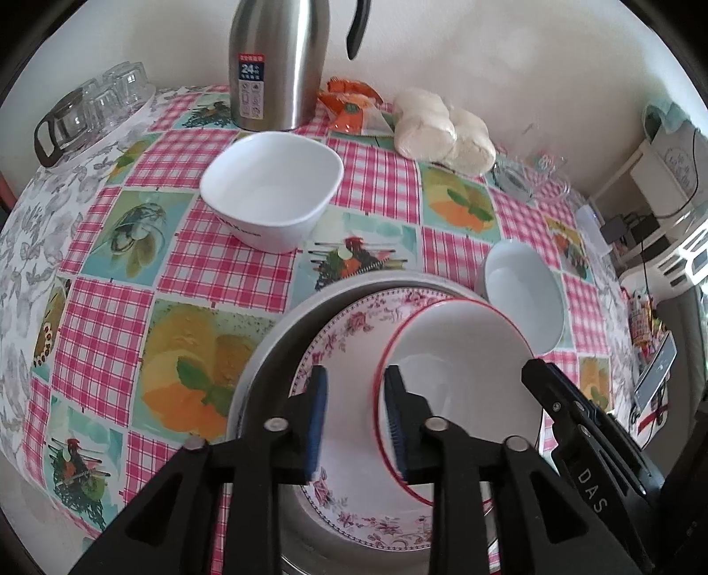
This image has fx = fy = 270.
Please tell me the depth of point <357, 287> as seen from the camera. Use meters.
About 0.169 meters
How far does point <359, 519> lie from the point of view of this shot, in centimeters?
About 12.8 centimeters
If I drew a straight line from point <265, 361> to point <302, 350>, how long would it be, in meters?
About 0.023 meters
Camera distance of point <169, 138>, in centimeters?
About 26.5 centimeters
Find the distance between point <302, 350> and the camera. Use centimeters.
About 15.2 centimeters
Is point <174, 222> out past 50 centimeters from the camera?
No
